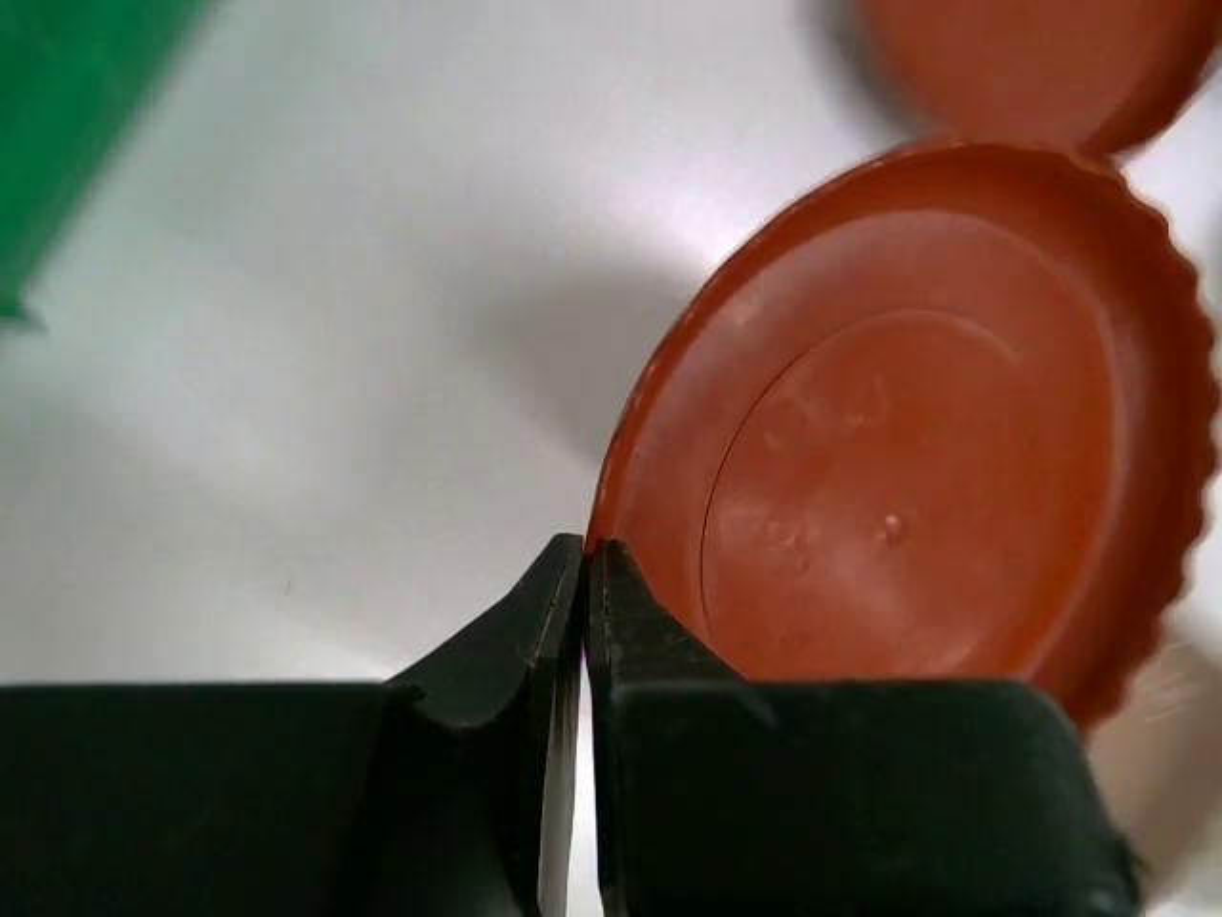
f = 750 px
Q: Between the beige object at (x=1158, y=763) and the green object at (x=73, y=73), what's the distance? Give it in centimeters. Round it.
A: About 48 centimetres
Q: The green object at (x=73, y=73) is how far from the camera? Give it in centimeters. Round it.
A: About 17 centimetres
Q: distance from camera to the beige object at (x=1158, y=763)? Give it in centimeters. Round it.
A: About 35 centimetres
